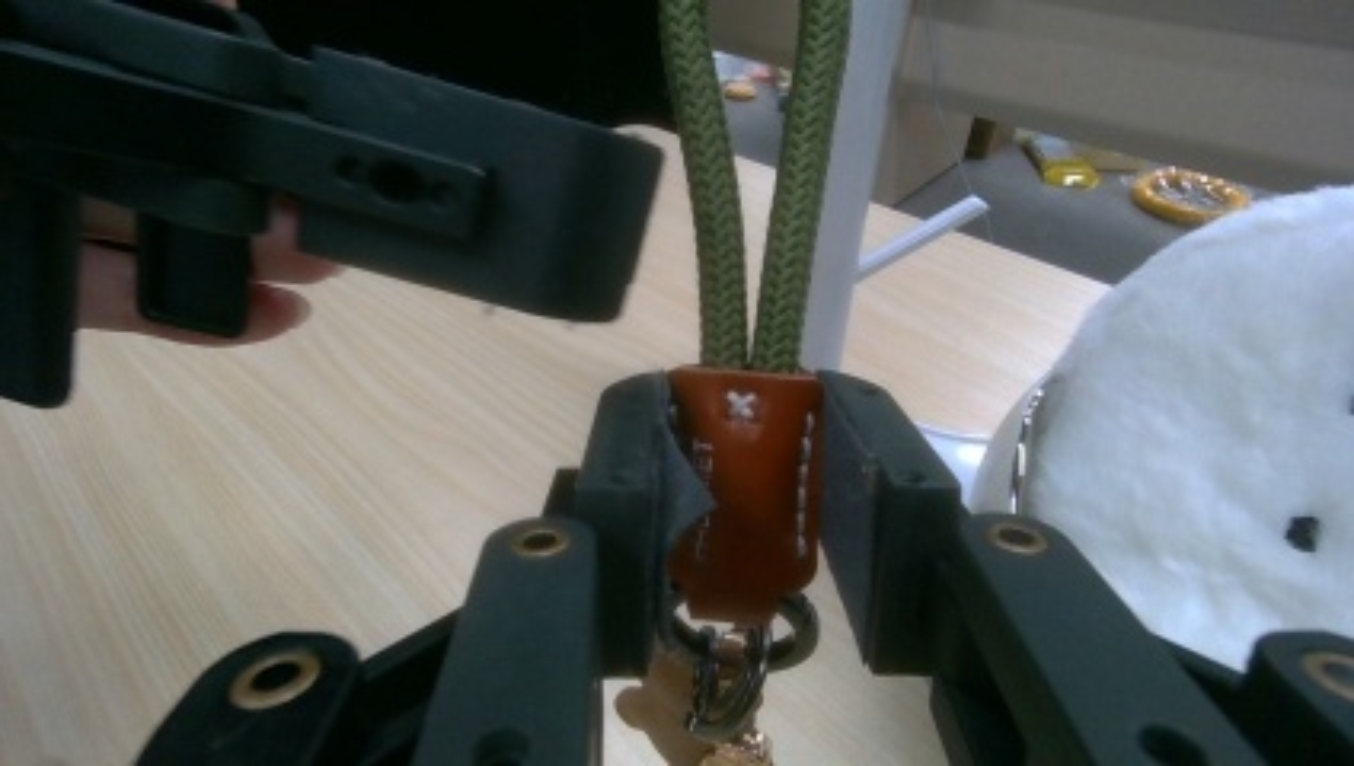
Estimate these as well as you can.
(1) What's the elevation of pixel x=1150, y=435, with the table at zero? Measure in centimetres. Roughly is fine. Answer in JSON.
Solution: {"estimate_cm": 10}
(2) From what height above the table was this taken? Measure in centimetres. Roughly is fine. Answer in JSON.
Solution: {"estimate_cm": 22}
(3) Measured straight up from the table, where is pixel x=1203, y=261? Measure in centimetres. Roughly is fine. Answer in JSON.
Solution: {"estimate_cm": 14}
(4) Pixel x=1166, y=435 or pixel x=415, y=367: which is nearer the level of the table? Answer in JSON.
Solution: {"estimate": "pixel x=415, y=367"}
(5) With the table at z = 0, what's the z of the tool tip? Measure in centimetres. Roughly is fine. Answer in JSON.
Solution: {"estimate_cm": 14}
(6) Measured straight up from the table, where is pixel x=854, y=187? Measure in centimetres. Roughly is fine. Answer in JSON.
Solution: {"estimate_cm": 12}
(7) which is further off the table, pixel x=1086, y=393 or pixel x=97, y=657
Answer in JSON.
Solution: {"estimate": "pixel x=1086, y=393"}
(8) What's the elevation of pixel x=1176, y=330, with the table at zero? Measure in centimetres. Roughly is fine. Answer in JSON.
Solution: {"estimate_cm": 12}
